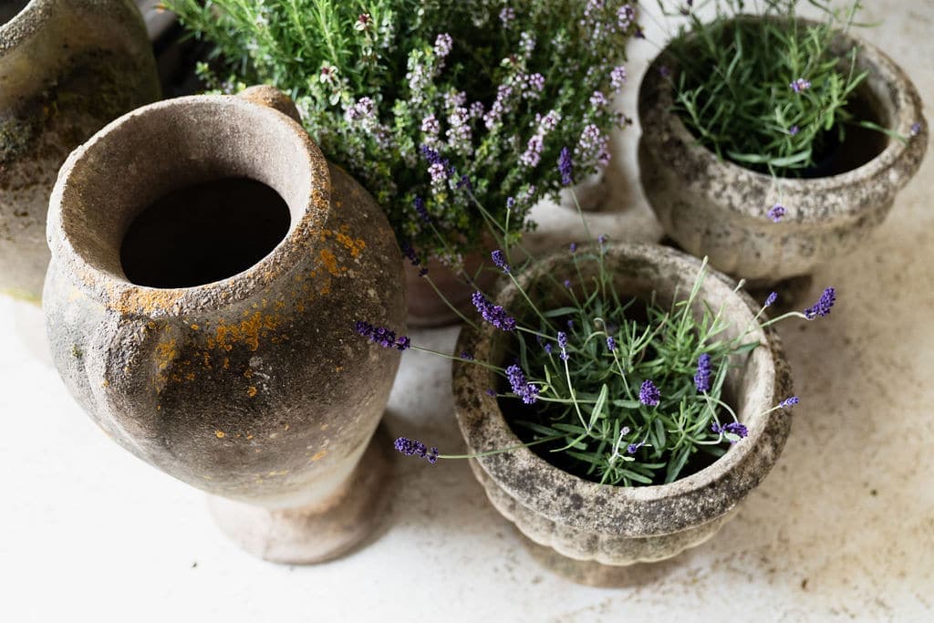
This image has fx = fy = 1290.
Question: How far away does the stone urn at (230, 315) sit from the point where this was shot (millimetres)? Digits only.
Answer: 874

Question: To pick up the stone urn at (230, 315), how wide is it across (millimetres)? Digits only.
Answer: 256

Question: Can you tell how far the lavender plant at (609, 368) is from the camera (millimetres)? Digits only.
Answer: 1017

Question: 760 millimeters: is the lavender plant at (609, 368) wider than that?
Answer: no

